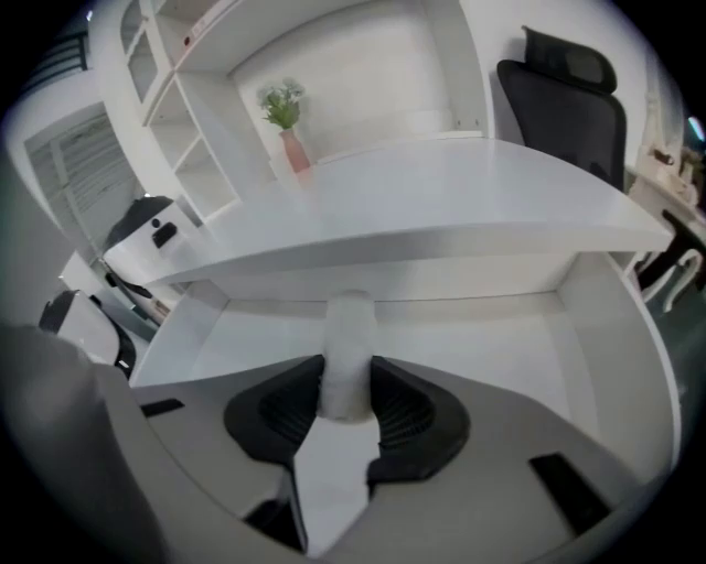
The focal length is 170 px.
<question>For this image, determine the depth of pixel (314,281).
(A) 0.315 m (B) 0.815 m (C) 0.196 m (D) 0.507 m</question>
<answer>C</answer>
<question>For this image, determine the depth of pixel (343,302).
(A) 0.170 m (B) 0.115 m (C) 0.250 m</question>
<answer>B</answer>
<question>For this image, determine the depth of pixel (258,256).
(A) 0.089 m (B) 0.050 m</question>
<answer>A</answer>
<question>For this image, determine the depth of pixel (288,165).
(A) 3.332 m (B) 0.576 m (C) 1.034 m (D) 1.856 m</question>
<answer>B</answer>
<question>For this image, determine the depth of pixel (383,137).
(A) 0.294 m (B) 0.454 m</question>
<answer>B</answer>
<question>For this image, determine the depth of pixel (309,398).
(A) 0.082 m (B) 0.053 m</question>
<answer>A</answer>
